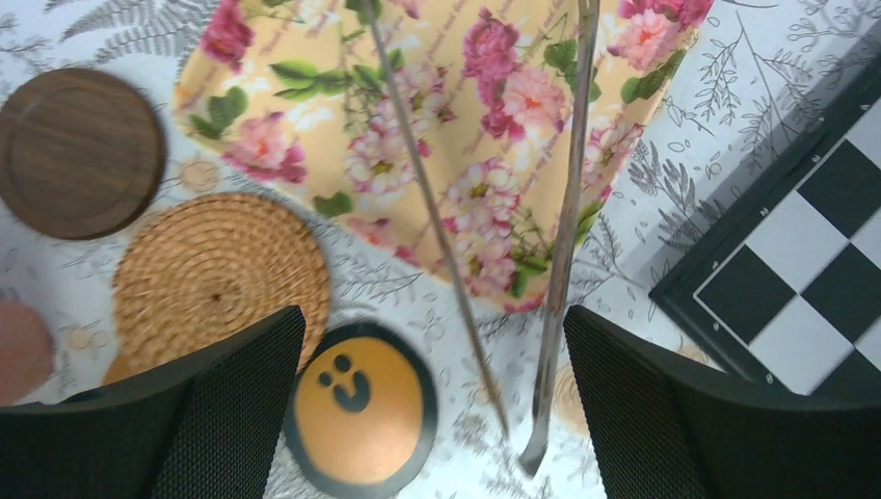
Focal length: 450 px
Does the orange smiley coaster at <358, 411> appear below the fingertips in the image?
Yes.
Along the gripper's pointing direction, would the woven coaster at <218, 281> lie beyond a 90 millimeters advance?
No.
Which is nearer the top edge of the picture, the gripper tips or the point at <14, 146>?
The point at <14, 146>.
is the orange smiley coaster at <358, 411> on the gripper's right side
No.
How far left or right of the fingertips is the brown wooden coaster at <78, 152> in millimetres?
Left: 186 millimeters.
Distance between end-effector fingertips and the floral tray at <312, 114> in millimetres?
139 millimeters.
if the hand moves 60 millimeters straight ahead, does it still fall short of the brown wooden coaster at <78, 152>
Yes.
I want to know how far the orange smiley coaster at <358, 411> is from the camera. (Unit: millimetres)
230 millimeters.
